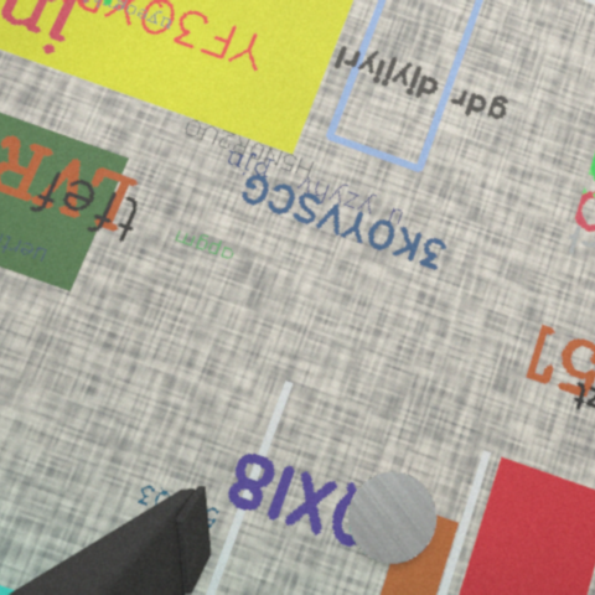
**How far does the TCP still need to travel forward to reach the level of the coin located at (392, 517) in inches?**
2.2 inches

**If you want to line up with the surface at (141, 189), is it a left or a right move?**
left

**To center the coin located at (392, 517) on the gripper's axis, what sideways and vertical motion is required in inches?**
left 0.2 inches / down 1.1 inches

